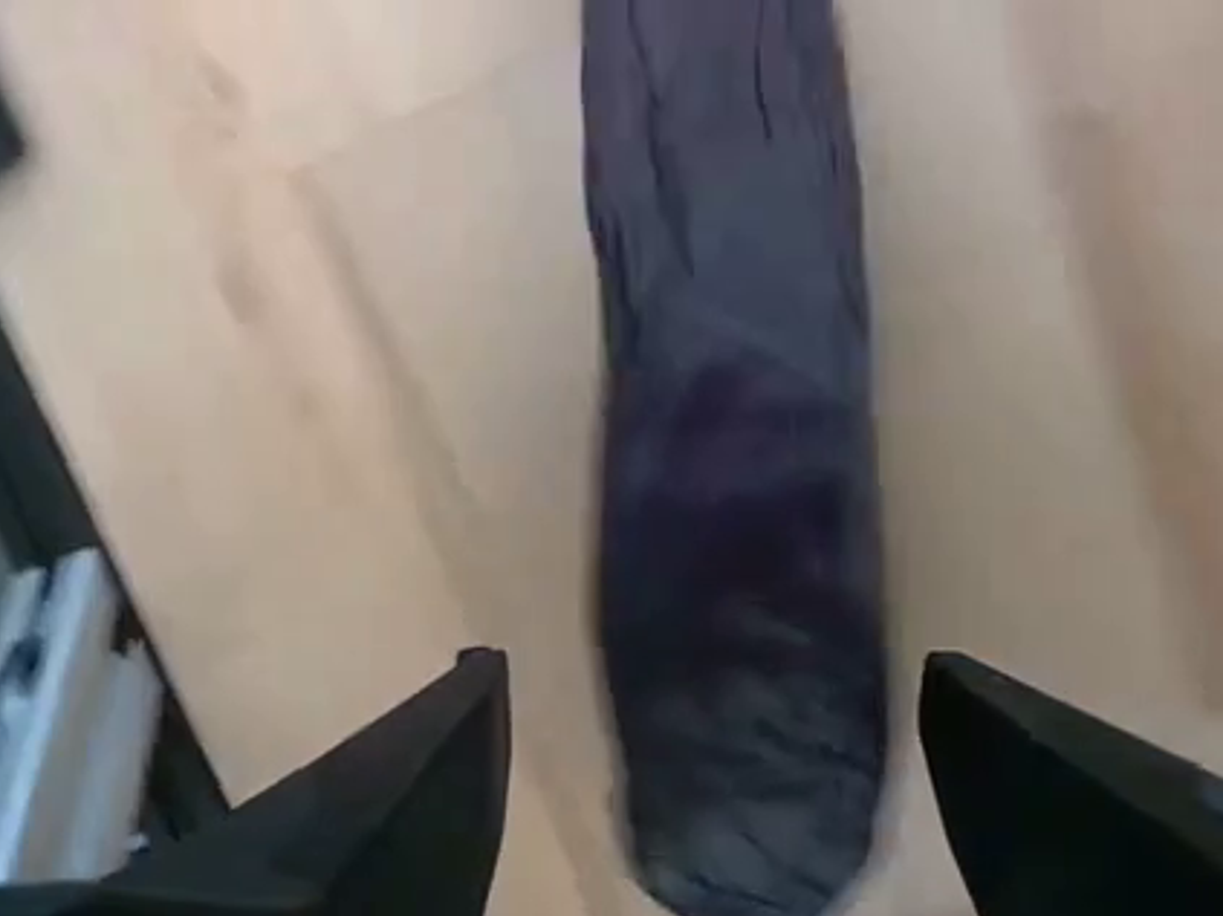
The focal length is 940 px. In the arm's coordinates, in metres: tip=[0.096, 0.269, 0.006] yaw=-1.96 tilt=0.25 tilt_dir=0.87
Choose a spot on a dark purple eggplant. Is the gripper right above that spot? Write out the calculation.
Dark purple eggplant: pixel (730, 492)
Going straight down, the gripper lands at: (743, 648)
Error right in the picture ≈ -0.003 m
Error up in the picture ≈ 0.020 m
Picture right, in the arm's axes = (cos(yaw), sin(yaw)) = (cos(-1.96), sin(-1.96)) = (-0.379, -0.925)
Picture up, in the arm's axes = (-sin(yaw), cos(yaw)) = (0.925, -0.379)
Move = error right × picture right + error up × picture up = -0.003 × (-0.379, -0.925) + 0.020 × (0.925, -0.379) = (0.020, -0.005) m
New position = tip + move = (0.096, 0.269) + (0.020, -0.005) = (0.116, 0.264) m
Distance to move = √(0.020² + (-0.005)²) = 0.021 m
Lined up (within 0.02 m)? 0.021 ≥ 0.02, so no
